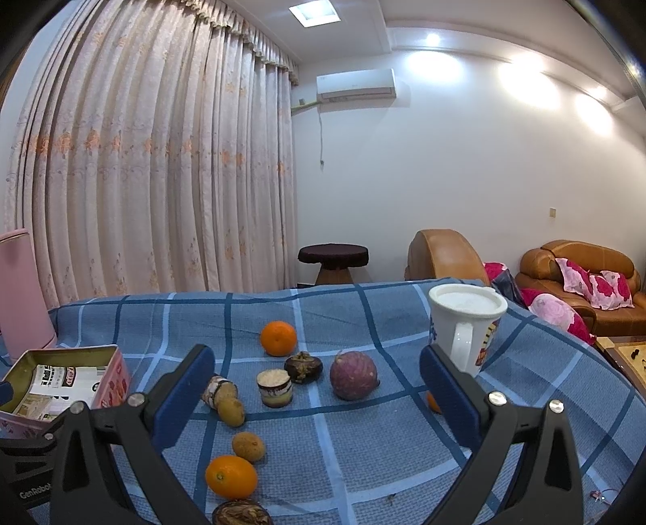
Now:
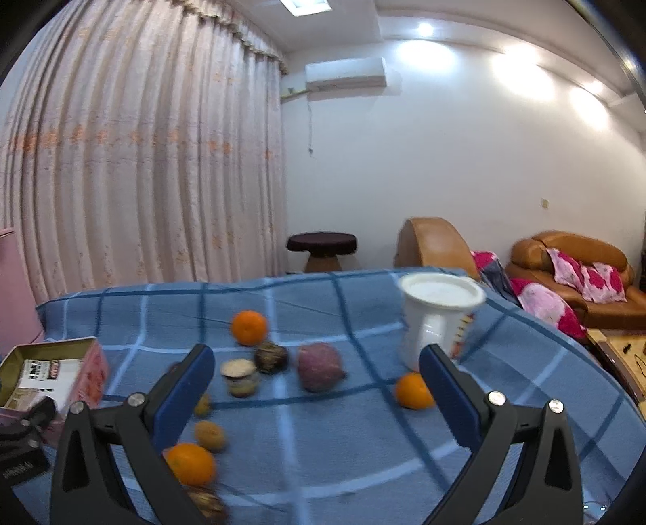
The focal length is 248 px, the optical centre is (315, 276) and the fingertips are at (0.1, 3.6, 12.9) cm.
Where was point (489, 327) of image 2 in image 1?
[509, 334]
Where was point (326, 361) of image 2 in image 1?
[361, 369]
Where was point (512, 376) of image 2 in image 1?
[532, 380]
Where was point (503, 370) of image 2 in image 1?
[524, 375]
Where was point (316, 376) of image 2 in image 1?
[352, 385]
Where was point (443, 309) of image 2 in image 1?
[472, 318]
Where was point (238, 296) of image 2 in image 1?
[265, 307]
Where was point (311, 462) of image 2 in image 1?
[352, 468]
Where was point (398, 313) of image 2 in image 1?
[425, 323]
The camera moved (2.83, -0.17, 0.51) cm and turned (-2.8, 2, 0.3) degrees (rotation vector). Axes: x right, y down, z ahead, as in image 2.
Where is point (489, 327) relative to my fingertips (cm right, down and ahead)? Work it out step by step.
Same point in image 1: (509, 334)
Lens distortion: too large to triangulate
Depth by eye ≈ 26.3 cm
Right of the camera ≈ 23.1 cm
Down from the camera ≈ 6.7 cm
From the fingertips = (right, down, depth) - fingertips = (23.1, 6.7, 26.3) - (0.1, 3.6, 12.9) = (23.0, 3.1, 13.4) cm
If I closed now, would that point be between the fingertips? no
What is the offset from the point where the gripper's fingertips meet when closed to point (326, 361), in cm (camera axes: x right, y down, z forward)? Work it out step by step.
Same point in image 1: (361, 369)
Lens distortion: too large to triangulate
Depth by eye ≈ 22.4 cm
Right of the camera ≈ 1.1 cm
Down from the camera ≈ 7.9 cm
From the fingertips = (right, down, depth) - fingertips = (1.1, 7.9, 22.4) - (0.1, 3.6, 12.9) = (1.0, 4.3, 9.5) cm
If I closed now, would that point be between the fingertips? no
